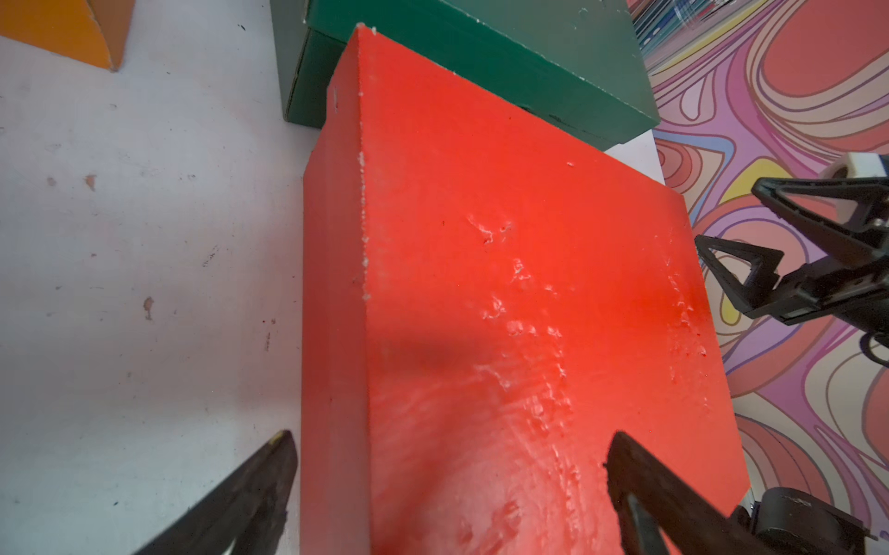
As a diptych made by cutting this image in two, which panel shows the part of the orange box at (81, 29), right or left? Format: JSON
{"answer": "left"}
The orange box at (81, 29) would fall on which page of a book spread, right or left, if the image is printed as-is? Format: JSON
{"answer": "left"}
